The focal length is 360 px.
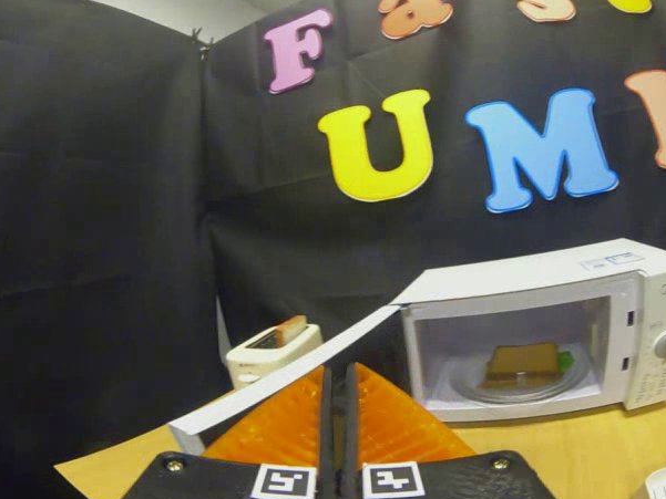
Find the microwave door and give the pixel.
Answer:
(288, 375)

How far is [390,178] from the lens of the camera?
2.946ft

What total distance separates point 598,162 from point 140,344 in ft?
4.206

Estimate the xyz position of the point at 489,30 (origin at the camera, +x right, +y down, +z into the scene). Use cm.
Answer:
(41.0, -65.5, 72.1)

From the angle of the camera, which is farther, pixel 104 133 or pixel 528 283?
pixel 104 133

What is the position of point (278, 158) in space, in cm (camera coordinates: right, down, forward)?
(-16.4, -30.9, 104.5)

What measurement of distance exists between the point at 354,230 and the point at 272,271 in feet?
0.990

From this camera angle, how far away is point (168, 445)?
0.507 metres

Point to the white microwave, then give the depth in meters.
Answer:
(565, 323), 0.561 meters

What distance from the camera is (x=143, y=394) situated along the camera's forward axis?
85.3cm

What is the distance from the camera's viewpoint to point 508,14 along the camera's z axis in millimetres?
687

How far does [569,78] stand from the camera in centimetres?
64.5

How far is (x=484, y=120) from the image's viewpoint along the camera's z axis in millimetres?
764

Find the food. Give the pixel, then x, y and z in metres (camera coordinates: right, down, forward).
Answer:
(523, 362), at (0.300, 0.212, 0.496)

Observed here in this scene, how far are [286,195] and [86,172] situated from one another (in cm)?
58.6

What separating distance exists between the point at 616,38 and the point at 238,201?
4.139 ft

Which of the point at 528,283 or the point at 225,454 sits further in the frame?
the point at 528,283

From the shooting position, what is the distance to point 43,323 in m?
0.656

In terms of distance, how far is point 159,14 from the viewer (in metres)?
1.302

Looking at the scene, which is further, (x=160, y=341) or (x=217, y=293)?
(x=217, y=293)
